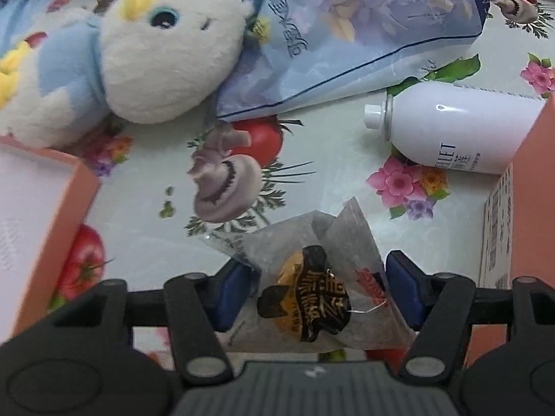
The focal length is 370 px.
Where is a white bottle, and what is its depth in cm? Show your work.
Position in the image: (441, 126)
Edge pixels: (443, 168), (457, 86)
Span in pixels = sqrt((457 - 443)^2 + (168 - 86)^2) = 83 px
Actual span: about 5.4 cm
Distance from the camera = focal length * actual span / span in pixels = 370 * 5.4 / 83 = 24.1 cm
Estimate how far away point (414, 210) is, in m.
0.247
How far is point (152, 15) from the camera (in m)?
0.227
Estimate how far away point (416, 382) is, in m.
0.053
